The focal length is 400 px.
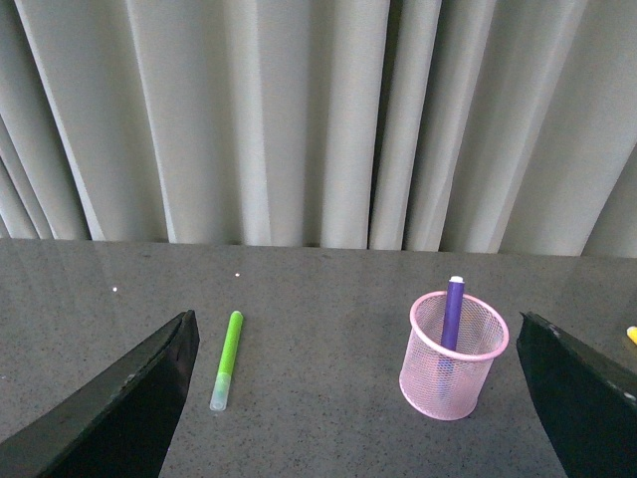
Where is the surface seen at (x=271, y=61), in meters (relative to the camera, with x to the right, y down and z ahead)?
(-0.060, -0.233, 0.502)

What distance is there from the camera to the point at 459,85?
1.696ft

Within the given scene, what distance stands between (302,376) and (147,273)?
0.978 feet

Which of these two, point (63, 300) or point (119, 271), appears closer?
point (63, 300)

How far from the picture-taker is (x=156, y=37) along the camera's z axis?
0.487 meters

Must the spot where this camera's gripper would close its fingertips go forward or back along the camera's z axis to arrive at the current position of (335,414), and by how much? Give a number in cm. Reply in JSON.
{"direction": "forward", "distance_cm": 29.4}

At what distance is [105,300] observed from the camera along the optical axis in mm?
530

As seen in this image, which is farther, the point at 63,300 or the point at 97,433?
the point at 63,300

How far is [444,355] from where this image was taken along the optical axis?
34.8cm

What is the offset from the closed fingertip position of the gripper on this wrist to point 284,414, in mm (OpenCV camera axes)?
(-43, 147, 291)

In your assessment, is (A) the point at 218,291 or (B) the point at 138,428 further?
(A) the point at 218,291

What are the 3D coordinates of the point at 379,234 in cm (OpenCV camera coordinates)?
(10.2, -1.7, 66.2)

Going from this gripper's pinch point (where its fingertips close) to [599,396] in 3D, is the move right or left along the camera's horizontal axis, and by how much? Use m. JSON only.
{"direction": "right", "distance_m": 0.044}

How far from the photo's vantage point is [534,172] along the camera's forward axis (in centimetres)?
62.9

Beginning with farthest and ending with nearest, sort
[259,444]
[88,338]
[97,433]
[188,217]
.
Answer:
1. [188,217]
2. [88,338]
3. [259,444]
4. [97,433]

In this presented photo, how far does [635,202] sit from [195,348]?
77.8cm

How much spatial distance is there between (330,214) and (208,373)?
320 mm

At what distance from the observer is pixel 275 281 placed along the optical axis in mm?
585

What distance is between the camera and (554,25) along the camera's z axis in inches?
19.09

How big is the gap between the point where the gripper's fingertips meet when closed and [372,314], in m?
0.440

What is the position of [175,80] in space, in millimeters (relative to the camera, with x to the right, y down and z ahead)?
(-189, -219, 524)

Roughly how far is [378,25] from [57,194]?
526 mm

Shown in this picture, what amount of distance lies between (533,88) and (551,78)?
2.2 centimetres

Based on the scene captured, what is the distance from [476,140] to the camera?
607 millimetres

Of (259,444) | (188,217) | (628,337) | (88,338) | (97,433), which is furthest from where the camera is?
(188,217)

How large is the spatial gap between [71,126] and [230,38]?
248 mm

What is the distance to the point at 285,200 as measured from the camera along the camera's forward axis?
0.625m
